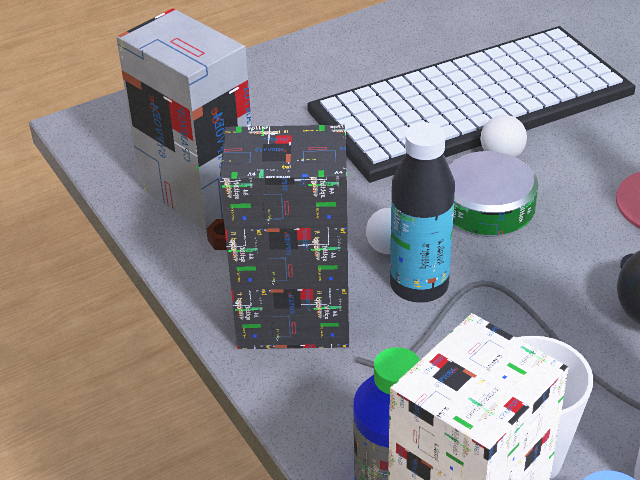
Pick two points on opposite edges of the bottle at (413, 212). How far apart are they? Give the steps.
True size ≈ 4.7 cm
Opposite edges: (391, 211), (452, 214)
Size in pixels = √((452 − 391)² + (214 − 211)²) = 61 px
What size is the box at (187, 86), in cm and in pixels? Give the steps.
True size ≈ 18.8 cm
Opposite edges: (175, 9), (210, 224)
Size in pixels = √((210 − 175)² + (224 − 9)²) = 218 px
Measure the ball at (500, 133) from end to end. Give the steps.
True size ≈ 4.1 cm
Opposite edges: (482, 130), (526, 139)
Size in pixels = √((526 − 482)² + (139 − 130)²) = 45 px
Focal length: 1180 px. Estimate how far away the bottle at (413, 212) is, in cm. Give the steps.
Depth = focal length × true size ÷ size in pixels = 1180 × 4.7 ÷ 61 = 90.9 cm
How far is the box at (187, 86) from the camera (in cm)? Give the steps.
Depth = focal length × true size ÷ size in pixels = 1180 × 18.8 ÷ 218 = 101.8 cm
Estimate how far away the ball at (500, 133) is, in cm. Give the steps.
Depth = focal length × true size ÷ size in pixels = 1180 × 4.1 ÷ 45 = 107.5 cm
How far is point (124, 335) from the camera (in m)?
1.943
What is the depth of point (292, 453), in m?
0.860
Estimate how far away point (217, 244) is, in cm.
102.4
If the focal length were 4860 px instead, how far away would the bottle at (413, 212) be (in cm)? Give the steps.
Depth = focal length × true size ÷ size in pixels = 4860 × 4.7 ÷ 61 = 374.5 cm
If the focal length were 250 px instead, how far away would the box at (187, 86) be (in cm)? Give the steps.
Depth = focal length × true size ÷ size in pixels = 250 × 18.8 ÷ 218 = 21.6 cm
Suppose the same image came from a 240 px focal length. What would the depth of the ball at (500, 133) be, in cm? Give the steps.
Depth = focal length × true size ÷ size in pixels = 240 × 4.1 ÷ 45 = 21.9 cm
